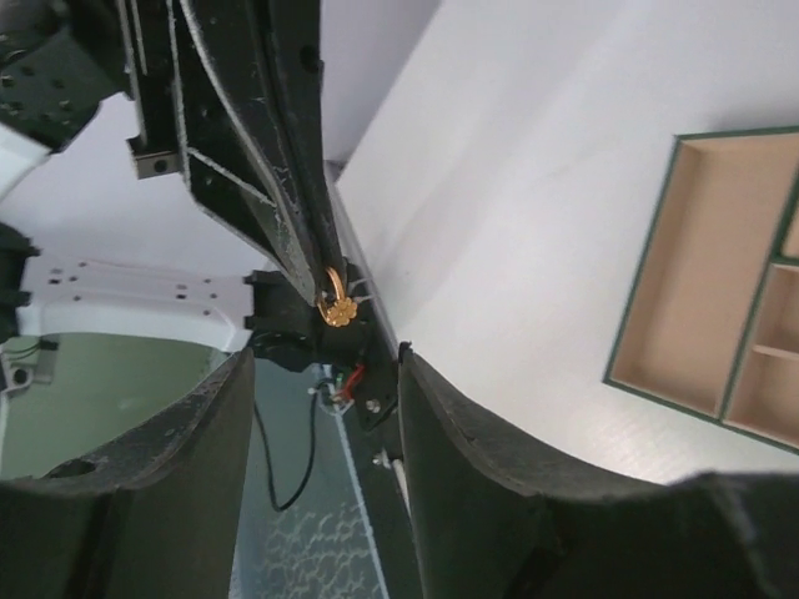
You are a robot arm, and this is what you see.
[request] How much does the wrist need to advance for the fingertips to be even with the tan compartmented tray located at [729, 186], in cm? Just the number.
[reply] 15.8
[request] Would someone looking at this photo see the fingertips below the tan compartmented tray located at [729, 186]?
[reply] yes
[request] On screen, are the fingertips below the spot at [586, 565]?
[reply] no
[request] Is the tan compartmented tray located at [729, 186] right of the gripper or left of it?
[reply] right
